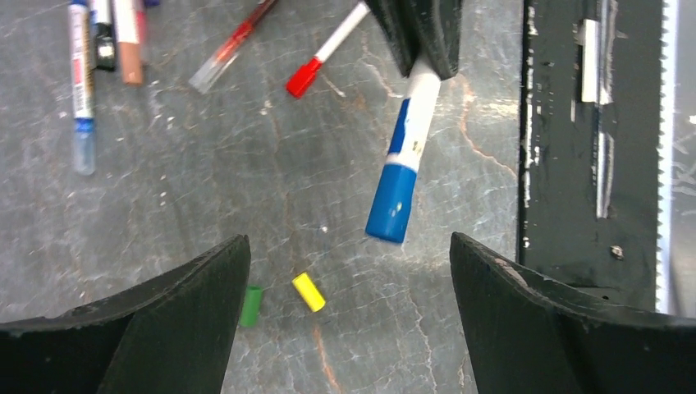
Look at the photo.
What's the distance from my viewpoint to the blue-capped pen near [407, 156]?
Roughly 0.15 meters.
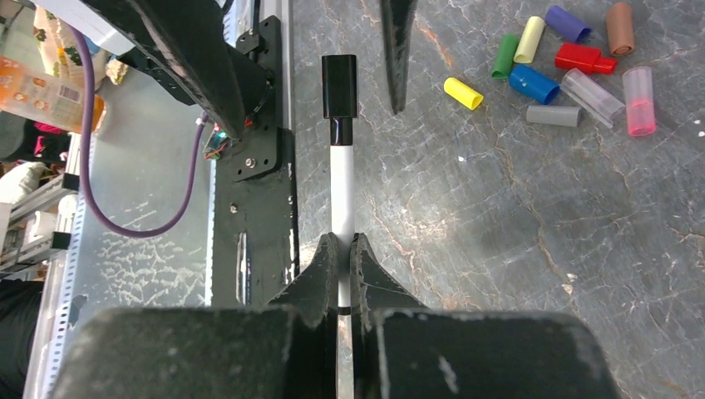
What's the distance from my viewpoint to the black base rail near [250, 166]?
Roughly 0.38 meters.
